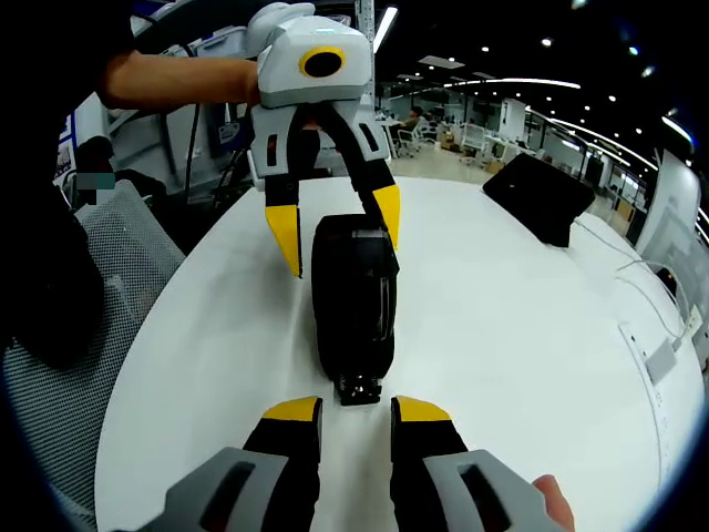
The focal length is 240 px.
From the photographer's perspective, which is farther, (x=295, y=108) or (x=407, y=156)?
(x=407, y=156)

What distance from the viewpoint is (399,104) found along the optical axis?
4.025 metres

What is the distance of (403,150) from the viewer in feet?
12.034

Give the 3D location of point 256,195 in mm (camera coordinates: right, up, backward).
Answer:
(-211, 181, -432)

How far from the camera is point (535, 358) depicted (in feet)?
0.493

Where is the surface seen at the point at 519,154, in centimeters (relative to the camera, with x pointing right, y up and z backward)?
(35.2, 28.0, -36.6)

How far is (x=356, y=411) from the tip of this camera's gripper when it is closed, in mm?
22

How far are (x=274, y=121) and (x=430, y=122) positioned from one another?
17.534 ft

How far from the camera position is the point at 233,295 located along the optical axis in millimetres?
212

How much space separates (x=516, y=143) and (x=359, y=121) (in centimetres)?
532.1

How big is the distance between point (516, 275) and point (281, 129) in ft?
0.914

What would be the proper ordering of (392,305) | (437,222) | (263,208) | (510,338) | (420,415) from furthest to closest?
1. (263,208)
2. (437,222)
3. (510,338)
4. (392,305)
5. (420,415)

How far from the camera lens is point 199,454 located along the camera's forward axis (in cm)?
9.6

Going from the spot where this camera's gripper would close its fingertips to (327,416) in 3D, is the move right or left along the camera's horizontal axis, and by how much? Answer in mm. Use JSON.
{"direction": "left", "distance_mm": 23}

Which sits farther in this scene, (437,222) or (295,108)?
(437,222)

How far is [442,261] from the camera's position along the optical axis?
0.248 metres

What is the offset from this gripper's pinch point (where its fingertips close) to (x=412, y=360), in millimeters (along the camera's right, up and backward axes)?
(35, 5, -34)

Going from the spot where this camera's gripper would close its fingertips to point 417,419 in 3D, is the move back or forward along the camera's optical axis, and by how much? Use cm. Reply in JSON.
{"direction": "back", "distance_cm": 4.4}

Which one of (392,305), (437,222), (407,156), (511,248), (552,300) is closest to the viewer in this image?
(392,305)

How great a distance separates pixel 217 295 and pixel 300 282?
0.091 metres

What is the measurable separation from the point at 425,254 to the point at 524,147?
5.333 metres

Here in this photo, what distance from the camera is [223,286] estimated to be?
22.2 centimetres

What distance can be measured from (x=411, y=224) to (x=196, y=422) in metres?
0.326

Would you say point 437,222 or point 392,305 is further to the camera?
point 437,222

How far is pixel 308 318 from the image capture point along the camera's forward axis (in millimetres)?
191

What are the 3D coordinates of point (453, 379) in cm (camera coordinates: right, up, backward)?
(6.8, -6.9, -14.6)

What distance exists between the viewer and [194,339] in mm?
168
